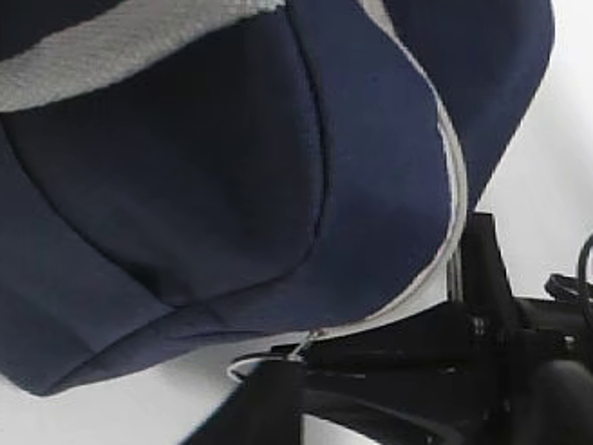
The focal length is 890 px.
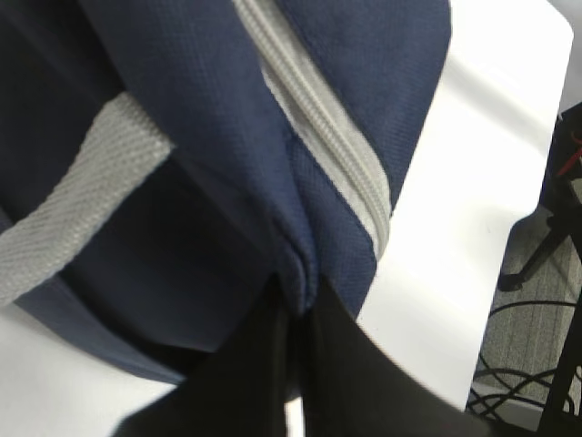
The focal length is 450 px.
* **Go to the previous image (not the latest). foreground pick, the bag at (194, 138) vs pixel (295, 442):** pixel (295, 442)
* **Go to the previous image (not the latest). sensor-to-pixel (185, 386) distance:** 37.4 cm
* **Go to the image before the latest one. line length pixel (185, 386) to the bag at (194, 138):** 18.9 cm
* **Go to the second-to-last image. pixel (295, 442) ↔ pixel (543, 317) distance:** 19.4 cm
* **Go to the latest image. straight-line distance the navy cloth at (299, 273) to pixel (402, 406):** 3.9 cm
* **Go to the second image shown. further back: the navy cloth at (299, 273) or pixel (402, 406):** the navy cloth at (299, 273)
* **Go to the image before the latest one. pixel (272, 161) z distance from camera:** 19.4 cm
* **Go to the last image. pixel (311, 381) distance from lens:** 8.8 cm
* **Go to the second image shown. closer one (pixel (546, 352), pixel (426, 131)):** pixel (426, 131)
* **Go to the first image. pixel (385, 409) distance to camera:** 27.4 cm
